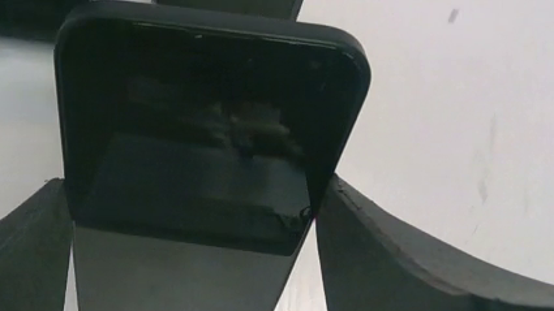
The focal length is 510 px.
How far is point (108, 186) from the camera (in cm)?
13.5
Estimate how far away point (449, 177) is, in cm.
32.0
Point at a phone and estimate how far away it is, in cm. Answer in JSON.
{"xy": [207, 121], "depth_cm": 11.9}
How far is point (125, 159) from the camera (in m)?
0.128
